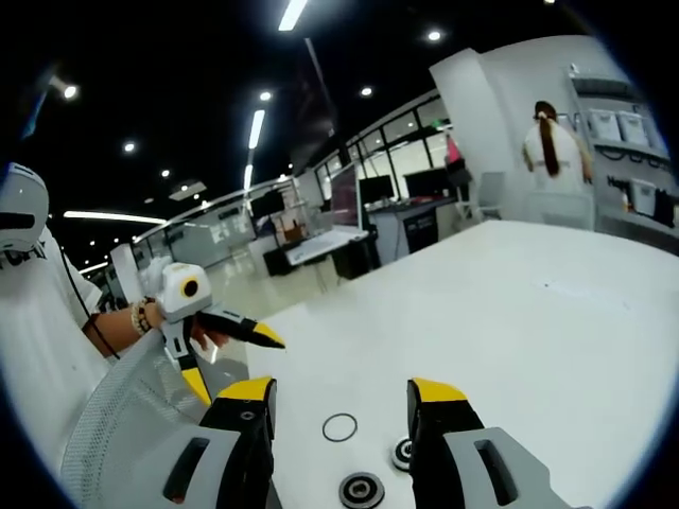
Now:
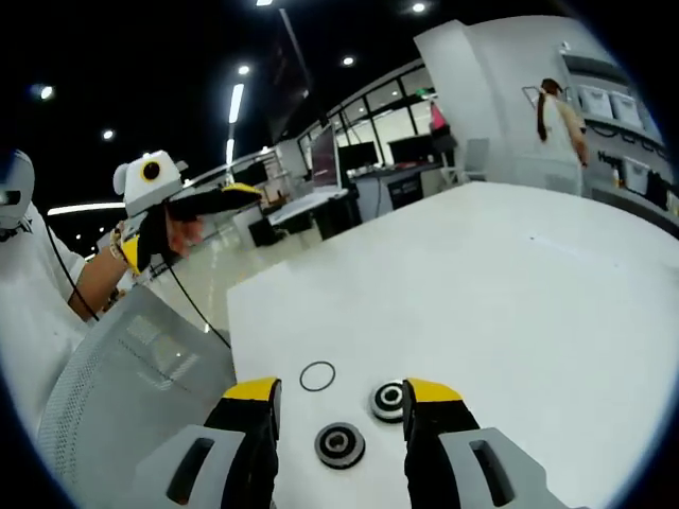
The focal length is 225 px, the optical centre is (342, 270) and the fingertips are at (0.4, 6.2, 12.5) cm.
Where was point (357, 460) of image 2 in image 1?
[377, 503]
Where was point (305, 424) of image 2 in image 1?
[328, 472]
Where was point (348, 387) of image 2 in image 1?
[369, 439]
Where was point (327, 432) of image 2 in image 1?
[350, 480]
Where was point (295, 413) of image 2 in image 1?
[318, 460]
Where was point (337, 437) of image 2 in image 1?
[360, 485]
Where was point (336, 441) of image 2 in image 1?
[359, 489]
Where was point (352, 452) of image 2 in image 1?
[373, 497]
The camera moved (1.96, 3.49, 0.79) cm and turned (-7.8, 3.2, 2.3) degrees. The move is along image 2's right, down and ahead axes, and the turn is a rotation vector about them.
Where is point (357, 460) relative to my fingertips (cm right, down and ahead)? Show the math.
Same point in image 1: (377, 503)
Lens distortion: too large to triangulate
Depth by eye ≈ 13.6 cm
Right of the camera ≈ 1.3 cm
Down from the camera ≈ 15.8 cm
From the fingertips = (right, down, depth) - fingertips = (1.3, 15.8, 13.6) - (0.4, 6.2, 12.5) = (0.9, 9.6, 1.1) cm
Between the fingers? no
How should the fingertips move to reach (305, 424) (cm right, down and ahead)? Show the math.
Same point in image 1: (328, 472)
Lens distortion: too large to triangulate
Depth by eye ≈ 18.3 cm
Right of the camera ≈ -3.7 cm
Down from the camera ≈ 15.4 cm
From the fingertips = (right, down, depth) - fingertips = (-3.7, 15.4, 18.3) - (0.4, 6.2, 12.5) = (-4.1, 9.2, 5.8) cm
Between the fingers? no
